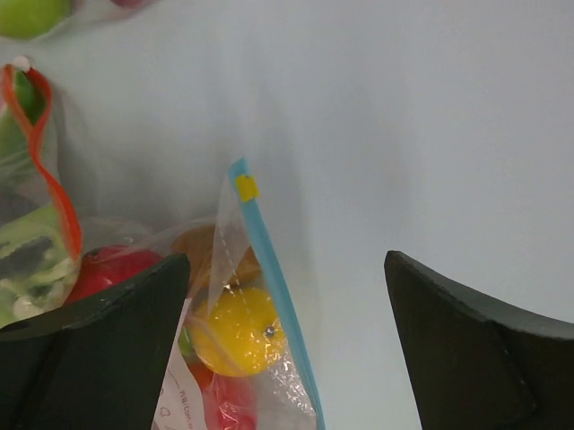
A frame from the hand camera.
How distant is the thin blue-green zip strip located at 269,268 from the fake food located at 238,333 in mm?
59 mm
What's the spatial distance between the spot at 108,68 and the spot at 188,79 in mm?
72 mm
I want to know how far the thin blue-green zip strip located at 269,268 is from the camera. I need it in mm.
190 mm
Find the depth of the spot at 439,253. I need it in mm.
251 mm
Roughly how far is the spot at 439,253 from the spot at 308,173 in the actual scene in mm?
112 mm
